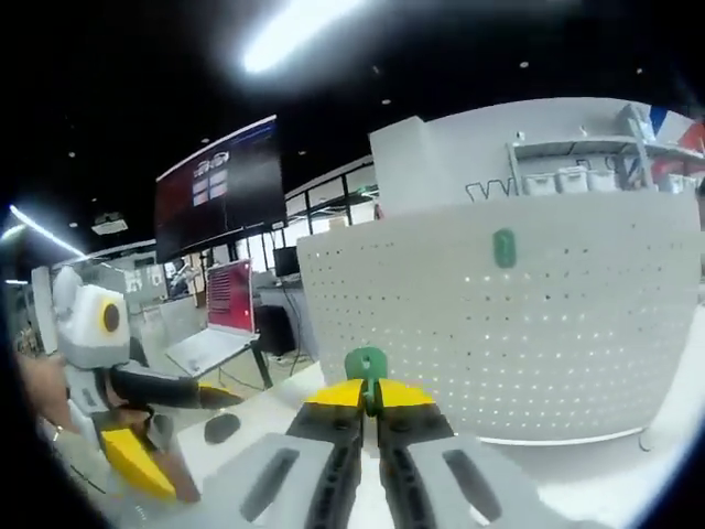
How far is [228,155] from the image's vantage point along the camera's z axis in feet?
1.85

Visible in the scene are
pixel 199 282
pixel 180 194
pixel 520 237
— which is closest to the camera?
pixel 520 237

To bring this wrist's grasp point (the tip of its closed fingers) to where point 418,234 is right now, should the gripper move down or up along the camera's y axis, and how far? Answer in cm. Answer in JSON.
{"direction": "up", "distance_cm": 10.3}

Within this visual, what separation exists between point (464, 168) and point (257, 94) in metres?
2.44

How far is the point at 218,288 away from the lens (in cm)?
75.0

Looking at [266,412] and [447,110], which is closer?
[266,412]

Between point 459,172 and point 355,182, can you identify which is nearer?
point 459,172

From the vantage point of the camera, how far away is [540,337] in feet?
0.72

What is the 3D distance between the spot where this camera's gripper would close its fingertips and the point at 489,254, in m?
0.20

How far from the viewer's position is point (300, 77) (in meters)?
1.58

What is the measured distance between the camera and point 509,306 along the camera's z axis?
9.54 inches

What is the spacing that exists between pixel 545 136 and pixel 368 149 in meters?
2.65

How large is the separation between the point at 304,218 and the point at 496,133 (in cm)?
413.6

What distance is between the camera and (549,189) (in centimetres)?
146.4

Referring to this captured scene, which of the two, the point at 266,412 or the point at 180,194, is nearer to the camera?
the point at 266,412

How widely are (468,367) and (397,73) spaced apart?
251.0cm

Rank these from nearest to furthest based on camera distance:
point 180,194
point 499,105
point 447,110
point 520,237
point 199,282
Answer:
point 520,237 → point 180,194 → point 499,105 → point 447,110 → point 199,282

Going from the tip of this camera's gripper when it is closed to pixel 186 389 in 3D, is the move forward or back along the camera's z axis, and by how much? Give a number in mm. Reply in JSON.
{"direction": "forward", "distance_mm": 19}

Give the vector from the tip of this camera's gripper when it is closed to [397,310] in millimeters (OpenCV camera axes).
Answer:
(33, 3, 213)

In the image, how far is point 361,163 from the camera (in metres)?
3.77

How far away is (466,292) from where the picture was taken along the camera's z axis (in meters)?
0.27

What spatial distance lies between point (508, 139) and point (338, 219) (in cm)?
328.9

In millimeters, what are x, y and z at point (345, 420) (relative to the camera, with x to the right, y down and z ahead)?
(-7, 50, 66)

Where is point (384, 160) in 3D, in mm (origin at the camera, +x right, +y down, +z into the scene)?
(237, -1442, 2812)

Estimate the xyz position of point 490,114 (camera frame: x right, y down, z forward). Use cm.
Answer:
(147.1, -186.1, 201.9)

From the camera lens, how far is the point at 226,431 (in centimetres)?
34.7

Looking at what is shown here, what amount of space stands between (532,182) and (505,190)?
2.247ft
